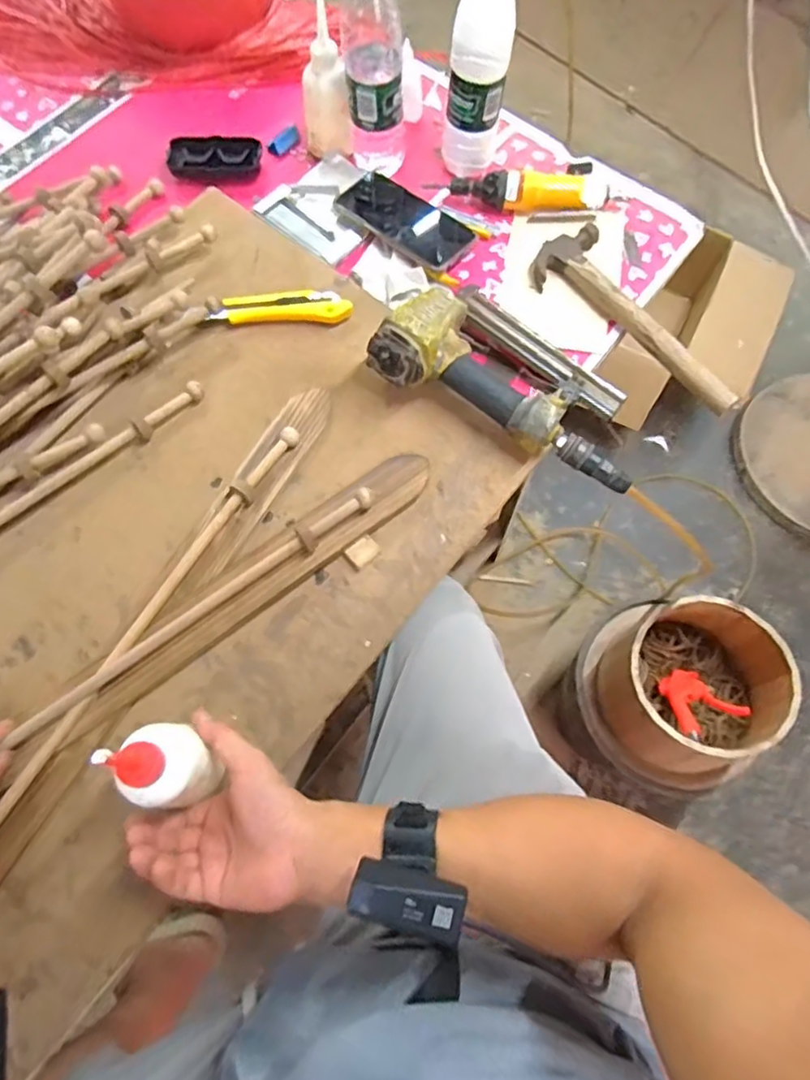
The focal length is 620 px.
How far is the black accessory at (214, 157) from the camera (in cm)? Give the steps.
Edges: (166, 158), (261, 158)
Real span across the line of sight ≈ 11.5 cm
Span in the image = 261 − 166 = 95 px
Depth = focal length × real span ÷ span in the image = 620 × 11.5 ÷ 95 = 75.1 cm
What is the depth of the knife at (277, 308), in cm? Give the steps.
Edges: (209, 309), (353, 307)
Real span across the line of sight ≈ 15.3 cm
Span in the image = √((353 − 209)² + (309 − 307)²) = 144 px
Depth = focal length × real span ÷ span in the image = 620 × 15.3 ÷ 144 = 65.9 cm
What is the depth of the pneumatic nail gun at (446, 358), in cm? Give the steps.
Edges: (367, 353), (632, 484)
Real span across the line of sight ≈ 29.3 cm
Span in the image = √((632 − 367)² + (484 − 353)²) = 296 px
Depth = focal length × real span ÷ span in the image = 620 × 29.3 ÷ 296 = 61.4 cm
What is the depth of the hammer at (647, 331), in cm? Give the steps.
Edges: (566, 236), (716, 413)
Real span across the line of sight ≈ 25.0 cm
Span in the image = √((716 − 566)² + (413 − 236)²) = 232 px
Depth = focal length × real span ÷ span in the image = 620 × 25.0 ÷ 232 = 66.8 cm
